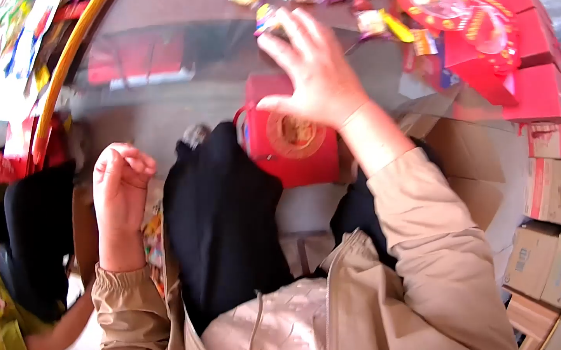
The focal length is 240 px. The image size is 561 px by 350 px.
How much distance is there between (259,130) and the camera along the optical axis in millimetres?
506

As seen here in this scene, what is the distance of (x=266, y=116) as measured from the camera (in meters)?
0.508

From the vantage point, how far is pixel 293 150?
20.76 inches

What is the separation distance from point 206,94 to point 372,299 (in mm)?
754

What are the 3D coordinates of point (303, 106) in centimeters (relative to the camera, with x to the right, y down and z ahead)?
(3.0, -8.8, 30.1)

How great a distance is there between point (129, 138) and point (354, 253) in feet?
2.497

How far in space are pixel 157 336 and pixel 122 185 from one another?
8.89 inches

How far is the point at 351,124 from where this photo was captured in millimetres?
290

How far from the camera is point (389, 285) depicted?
277 mm

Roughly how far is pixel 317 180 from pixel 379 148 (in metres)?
0.294

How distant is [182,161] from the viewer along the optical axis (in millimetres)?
308

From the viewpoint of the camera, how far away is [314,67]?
0.887 ft

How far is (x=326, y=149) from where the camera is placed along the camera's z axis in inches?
21.49

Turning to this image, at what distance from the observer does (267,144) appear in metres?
0.512

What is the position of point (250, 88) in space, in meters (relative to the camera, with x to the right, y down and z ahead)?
(-0.068, -0.194, 0.514)

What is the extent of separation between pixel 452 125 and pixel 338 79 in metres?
0.697

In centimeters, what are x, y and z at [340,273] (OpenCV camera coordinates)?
(8.4, 13.7, 30.6)
